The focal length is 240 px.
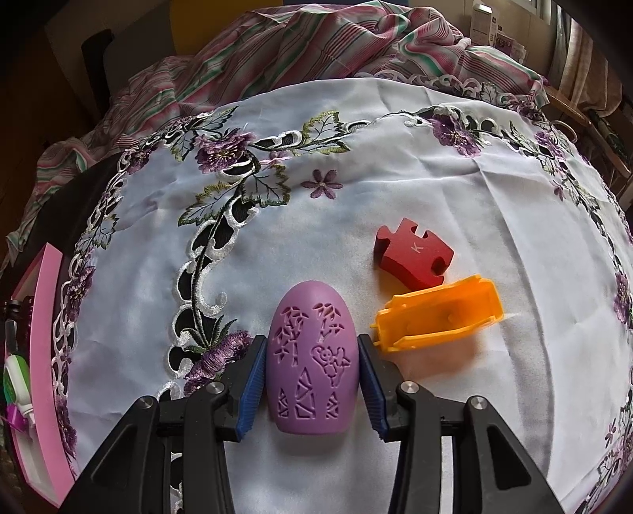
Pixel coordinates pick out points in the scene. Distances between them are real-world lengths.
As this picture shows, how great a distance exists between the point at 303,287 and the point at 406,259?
0.191 feet

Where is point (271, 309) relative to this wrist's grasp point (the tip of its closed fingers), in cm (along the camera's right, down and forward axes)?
(-2.4, -1.7, 0.6)

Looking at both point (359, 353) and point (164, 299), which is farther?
point (164, 299)

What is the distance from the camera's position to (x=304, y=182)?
172mm

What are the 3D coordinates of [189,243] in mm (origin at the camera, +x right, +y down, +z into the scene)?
(-89, -24, 162)

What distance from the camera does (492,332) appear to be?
0.368 feet

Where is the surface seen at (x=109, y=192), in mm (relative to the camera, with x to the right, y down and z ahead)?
(-255, -106, 215)

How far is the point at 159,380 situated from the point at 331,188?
177 millimetres

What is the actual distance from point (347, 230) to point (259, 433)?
131mm

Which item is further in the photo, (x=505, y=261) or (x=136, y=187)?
(x=136, y=187)

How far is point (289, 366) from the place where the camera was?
97mm

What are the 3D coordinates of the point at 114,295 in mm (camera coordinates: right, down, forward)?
(-159, 16, 149)

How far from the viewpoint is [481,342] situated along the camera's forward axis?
0.111 m

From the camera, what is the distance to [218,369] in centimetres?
12.0

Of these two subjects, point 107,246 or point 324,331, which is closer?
point 324,331

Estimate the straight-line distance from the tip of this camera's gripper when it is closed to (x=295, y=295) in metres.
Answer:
0.033

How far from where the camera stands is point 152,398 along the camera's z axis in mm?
64

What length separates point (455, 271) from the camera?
0.132 meters

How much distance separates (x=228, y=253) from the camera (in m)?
0.154

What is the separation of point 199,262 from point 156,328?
0.055m

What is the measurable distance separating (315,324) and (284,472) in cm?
8.2

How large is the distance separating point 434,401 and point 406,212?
0.124m

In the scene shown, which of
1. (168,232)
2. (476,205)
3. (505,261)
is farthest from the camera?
(168,232)

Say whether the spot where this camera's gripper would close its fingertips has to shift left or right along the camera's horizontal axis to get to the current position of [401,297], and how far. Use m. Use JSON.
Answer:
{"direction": "right", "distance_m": 0.040}

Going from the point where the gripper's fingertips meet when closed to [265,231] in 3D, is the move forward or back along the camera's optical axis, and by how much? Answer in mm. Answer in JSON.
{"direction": "forward", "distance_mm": 29}

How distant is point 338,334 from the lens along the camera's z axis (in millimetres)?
102

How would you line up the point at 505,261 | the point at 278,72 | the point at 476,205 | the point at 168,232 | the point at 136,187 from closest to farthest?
the point at 505,261
the point at 476,205
the point at 168,232
the point at 136,187
the point at 278,72
